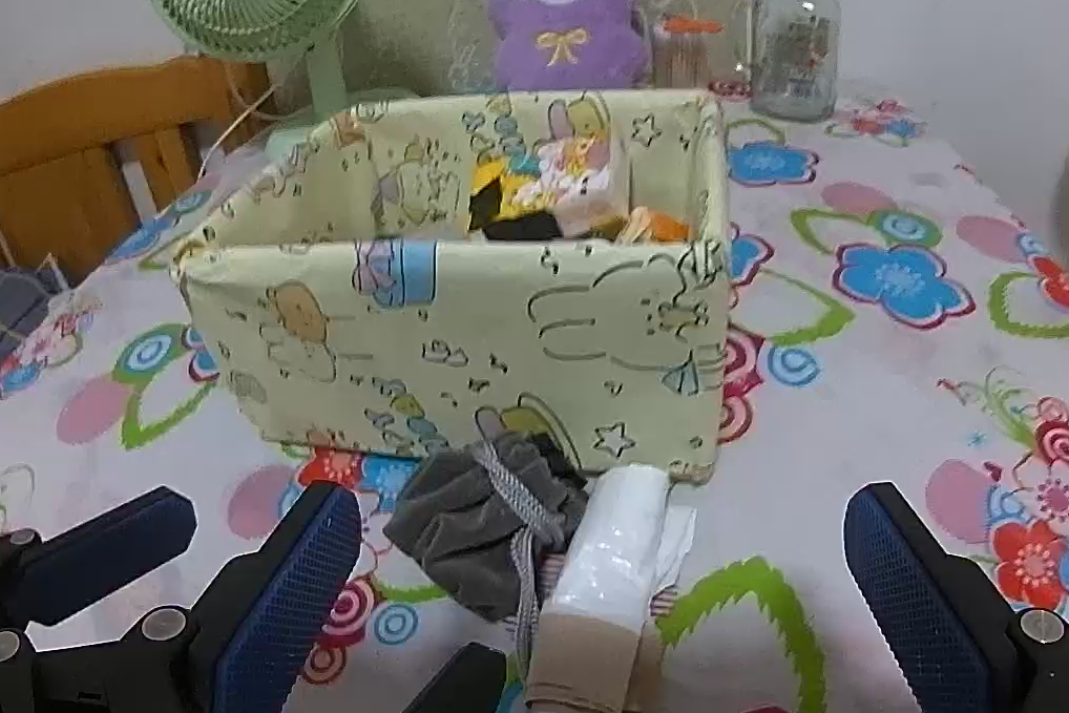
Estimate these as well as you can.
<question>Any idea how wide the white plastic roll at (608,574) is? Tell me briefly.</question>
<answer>roughly 2.7 centimeters</answer>
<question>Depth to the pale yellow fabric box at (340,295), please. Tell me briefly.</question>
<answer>The camera is 18.7 centimeters from the pale yellow fabric box at (340,295).</answer>
